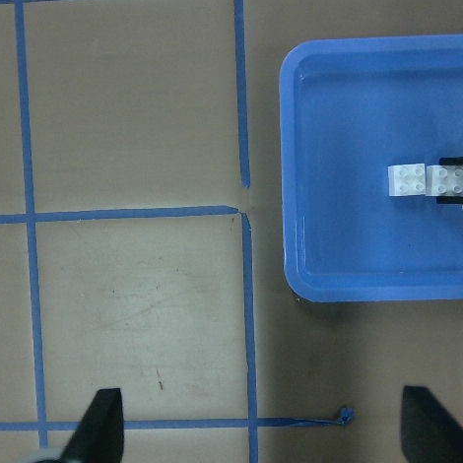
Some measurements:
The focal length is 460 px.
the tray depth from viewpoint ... 19 inches
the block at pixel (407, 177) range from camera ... 19 inches
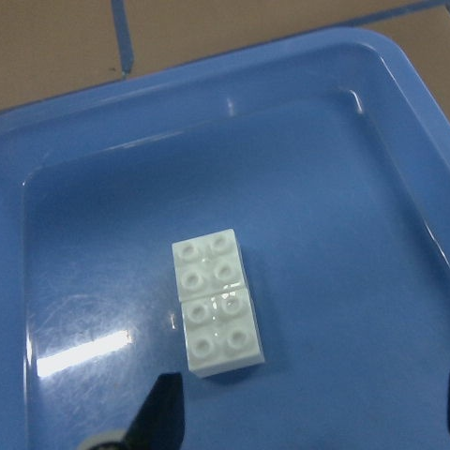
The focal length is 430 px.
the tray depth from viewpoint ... 9 inches
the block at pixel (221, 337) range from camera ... 8 inches
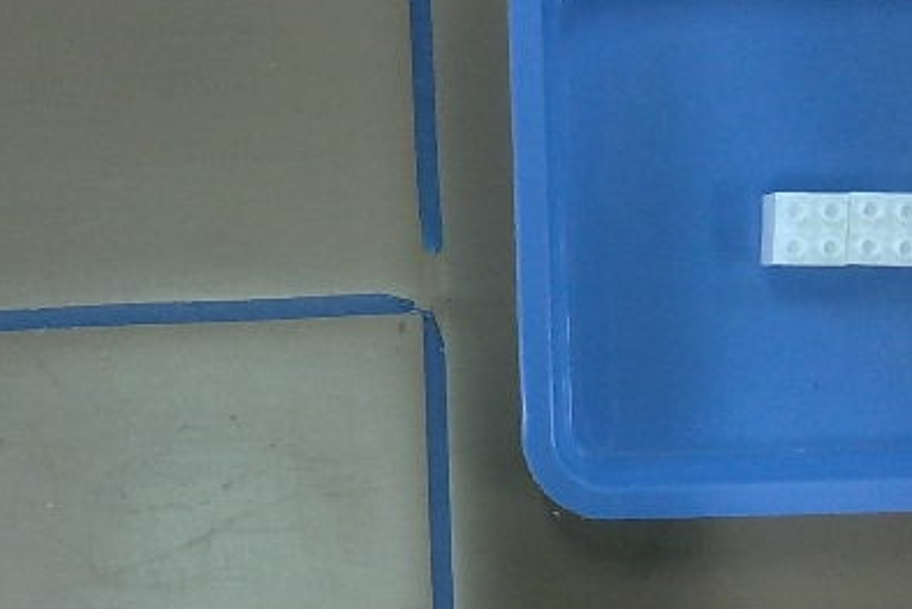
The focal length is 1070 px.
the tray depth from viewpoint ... 19 inches
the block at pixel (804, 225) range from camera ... 19 inches
